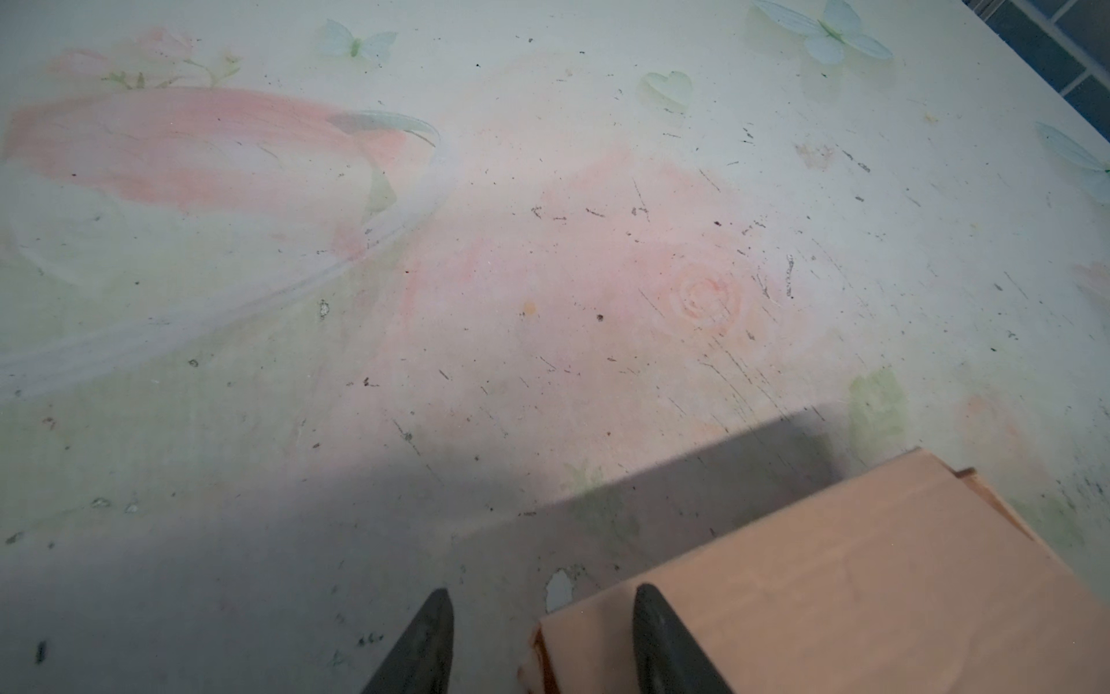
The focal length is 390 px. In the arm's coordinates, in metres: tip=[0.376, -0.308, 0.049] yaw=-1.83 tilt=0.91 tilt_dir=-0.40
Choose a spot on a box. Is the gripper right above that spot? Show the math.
Box: at (896, 584)
Spot straight below the gripper: (514, 597)
Offset right in the image ≈ 0.105 m
Offset up in the image ≈ 0.003 m
Image right, in the arm's axes = (cos(yaw), sin(yaw)) = (cos(-1.83), sin(-1.83)) = (-0.256, -0.967)
Image up, in the arm's axes = (-sin(yaw), cos(yaw)) = (0.967, -0.256)
Move = offset right × image right + offset up × image up = 0.105 × (-0.256, -0.967) + 0.003 × (0.967, -0.256) = (-0.024, -0.102) m
Target = tip + move = (0.376, -0.308) + (-0.024, -0.102) = (0.352, -0.410) m
Distance to move = √((-0.024)² + (-0.102)²) = 0.105 m
Lined up (within 0.02 m)? 0.105 ≥ 0.02, so no
